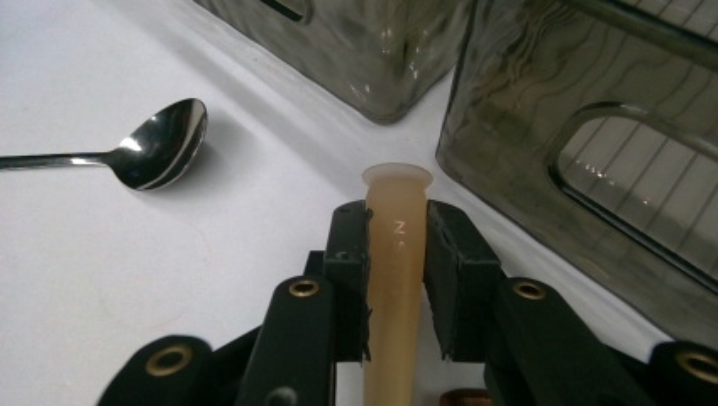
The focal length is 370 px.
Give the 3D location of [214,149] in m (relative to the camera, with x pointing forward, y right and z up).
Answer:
(0.147, -0.058, 0.021)

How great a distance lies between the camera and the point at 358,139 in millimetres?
144

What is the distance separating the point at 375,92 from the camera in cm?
13.1

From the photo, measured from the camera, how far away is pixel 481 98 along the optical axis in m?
0.094

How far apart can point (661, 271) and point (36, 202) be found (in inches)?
8.18

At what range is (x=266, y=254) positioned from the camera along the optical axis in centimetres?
12.6

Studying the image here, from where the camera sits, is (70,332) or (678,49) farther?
(70,332)

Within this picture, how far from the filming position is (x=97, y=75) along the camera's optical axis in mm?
170

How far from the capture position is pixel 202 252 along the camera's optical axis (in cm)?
12.8

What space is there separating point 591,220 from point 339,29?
0.093 meters

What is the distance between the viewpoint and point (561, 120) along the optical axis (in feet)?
0.267

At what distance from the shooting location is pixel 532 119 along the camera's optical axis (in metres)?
0.087

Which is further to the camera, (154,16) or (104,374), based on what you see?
(154,16)

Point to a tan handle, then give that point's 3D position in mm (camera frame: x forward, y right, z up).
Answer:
(397, 246), at (83, 9, -10)

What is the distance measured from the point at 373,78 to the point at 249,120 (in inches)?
2.24

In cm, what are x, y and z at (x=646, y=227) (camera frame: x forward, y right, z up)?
(11.9, 9.4, -0.8)

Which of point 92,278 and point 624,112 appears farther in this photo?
point 92,278

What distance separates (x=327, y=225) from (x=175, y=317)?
0.058m
